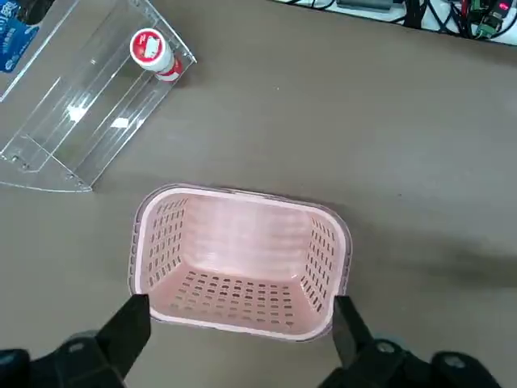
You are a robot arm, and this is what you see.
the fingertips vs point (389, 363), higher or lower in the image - higher
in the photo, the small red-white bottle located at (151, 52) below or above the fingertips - above
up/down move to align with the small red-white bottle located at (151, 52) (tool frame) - up: 22.4 centimeters
